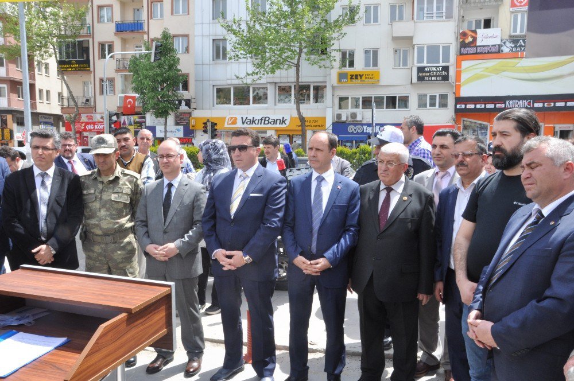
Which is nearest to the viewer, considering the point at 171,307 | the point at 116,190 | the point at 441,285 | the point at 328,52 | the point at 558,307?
the point at 558,307

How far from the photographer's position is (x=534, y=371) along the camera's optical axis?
2.23m

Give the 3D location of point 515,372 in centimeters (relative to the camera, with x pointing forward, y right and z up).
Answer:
(231, 120, -95)

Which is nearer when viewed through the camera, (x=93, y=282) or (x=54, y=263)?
(x=93, y=282)

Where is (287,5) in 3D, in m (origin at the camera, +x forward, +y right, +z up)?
(26.66, 0.02, 11.18)

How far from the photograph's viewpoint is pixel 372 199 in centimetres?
374

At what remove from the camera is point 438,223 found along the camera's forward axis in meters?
3.68

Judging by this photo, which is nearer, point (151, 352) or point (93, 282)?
point (93, 282)

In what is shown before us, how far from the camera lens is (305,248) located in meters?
3.78

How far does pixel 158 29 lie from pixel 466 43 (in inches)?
876

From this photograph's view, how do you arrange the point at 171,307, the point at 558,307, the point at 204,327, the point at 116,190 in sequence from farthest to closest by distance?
the point at 204,327 → the point at 116,190 → the point at 171,307 → the point at 558,307

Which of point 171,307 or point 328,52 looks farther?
point 328,52

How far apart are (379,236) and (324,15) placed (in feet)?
83.5

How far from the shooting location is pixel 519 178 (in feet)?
9.80

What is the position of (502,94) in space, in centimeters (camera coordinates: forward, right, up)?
(2831, 1382, 613)

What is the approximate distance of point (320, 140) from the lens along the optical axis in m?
3.88

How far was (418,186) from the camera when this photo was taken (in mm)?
3672

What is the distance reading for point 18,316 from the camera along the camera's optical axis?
2674 millimetres

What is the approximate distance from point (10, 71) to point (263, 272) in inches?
1787

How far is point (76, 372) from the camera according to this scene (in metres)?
1.97

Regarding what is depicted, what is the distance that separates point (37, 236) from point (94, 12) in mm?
38049

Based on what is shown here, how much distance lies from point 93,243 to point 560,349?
3.81m

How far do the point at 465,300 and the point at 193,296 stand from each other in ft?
7.87
